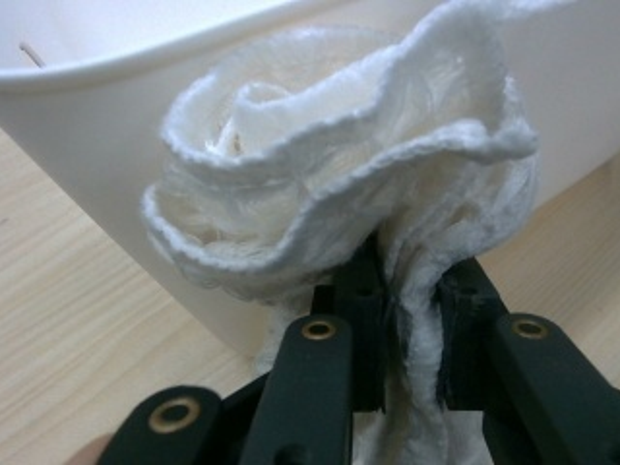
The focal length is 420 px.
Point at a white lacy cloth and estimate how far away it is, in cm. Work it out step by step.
Position in the image: (351, 132)
Endpoints: (150, 233), (512, 233)
Size in the image = 512 - 150 = 362 px
True size: about 7.6 cm
Depth = focal length * true size / size in the image = 420 * 7.6 / 362 = 8.8 cm
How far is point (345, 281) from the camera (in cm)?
8.3
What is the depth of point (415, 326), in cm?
8.6
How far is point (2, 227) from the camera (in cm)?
25.3
